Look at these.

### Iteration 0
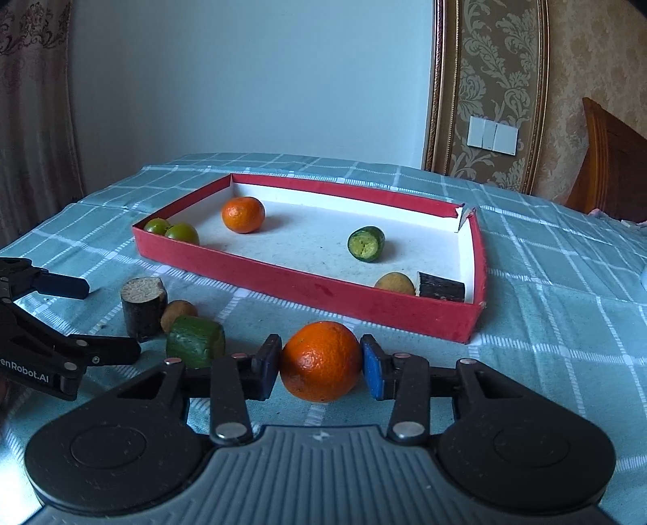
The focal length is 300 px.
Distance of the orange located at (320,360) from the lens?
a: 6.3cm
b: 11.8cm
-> b
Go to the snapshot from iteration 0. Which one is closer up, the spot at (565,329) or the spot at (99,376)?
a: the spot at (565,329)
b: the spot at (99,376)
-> b
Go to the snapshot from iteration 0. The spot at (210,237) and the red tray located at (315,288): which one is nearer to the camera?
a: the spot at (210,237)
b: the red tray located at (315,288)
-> b

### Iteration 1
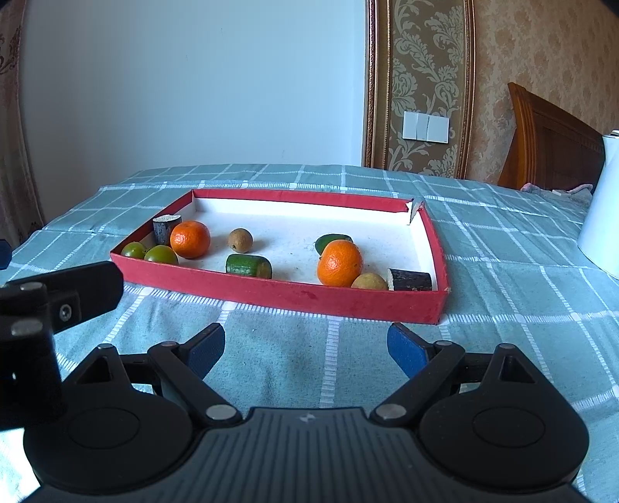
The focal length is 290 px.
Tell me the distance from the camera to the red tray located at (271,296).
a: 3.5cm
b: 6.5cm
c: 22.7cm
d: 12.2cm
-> c
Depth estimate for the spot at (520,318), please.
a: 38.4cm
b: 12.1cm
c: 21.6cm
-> c
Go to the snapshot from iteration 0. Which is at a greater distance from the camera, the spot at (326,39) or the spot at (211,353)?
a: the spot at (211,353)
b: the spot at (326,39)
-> b
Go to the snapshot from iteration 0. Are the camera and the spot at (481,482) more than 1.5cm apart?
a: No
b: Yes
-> b
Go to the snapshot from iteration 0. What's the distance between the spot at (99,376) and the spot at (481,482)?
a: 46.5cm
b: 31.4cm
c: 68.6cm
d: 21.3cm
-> d
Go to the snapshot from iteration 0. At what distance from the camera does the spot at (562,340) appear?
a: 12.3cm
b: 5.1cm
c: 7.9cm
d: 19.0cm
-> d
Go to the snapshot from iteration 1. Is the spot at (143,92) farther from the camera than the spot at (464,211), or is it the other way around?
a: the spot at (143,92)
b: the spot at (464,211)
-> a
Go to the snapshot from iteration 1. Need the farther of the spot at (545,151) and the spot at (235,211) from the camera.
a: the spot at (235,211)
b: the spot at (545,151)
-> b
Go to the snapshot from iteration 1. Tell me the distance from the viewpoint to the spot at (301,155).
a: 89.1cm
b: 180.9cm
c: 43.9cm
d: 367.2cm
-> a
